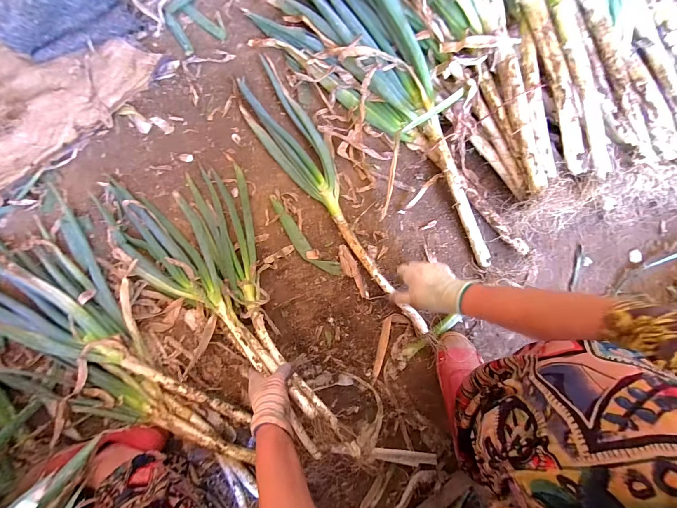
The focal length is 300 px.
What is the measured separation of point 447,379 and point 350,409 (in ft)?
0.668

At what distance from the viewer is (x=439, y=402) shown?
625mm

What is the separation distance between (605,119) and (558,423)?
1.955ft

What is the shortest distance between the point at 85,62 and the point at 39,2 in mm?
122

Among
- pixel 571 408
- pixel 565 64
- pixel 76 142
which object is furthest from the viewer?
pixel 76 142

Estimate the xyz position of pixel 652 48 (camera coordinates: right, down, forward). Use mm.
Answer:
(605, -396, 575)

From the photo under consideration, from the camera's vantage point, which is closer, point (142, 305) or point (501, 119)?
point (501, 119)

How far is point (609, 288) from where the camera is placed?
627mm

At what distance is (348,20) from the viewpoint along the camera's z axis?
64.1 cm

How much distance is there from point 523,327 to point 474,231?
27.3 cm

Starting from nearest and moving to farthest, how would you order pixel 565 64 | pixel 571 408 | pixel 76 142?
pixel 571 408 → pixel 565 64 → pixel 76 142

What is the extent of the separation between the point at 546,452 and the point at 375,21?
75.9 centimetres

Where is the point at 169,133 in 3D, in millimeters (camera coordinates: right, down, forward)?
(-401, -286, 708)

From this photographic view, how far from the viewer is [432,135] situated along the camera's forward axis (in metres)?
0.628

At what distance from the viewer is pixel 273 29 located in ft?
2.374

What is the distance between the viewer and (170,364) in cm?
61.6

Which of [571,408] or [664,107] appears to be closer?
[571,408]

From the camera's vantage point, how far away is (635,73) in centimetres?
59.0

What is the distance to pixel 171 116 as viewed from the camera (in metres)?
0.717

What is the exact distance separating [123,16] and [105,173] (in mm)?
379

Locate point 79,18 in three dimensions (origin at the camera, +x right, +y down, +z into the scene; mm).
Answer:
(-622, -565, 718)

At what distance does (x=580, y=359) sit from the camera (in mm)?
231

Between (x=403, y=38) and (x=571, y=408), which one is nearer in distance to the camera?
(x=571, y=408)
